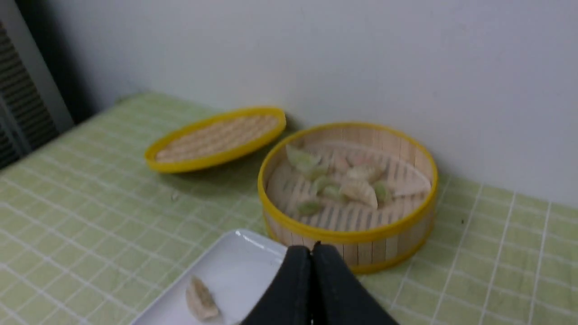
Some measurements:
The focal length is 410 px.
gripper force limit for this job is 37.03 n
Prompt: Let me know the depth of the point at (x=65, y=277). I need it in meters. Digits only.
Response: 0.59

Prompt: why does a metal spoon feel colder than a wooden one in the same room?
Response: metal conducts heat away from your hand faster than wood does.

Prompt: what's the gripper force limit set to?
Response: 37.03 n

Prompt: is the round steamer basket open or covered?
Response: it's open, with its lid off.

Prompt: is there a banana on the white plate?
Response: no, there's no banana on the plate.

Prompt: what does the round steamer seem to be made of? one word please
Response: bamboo

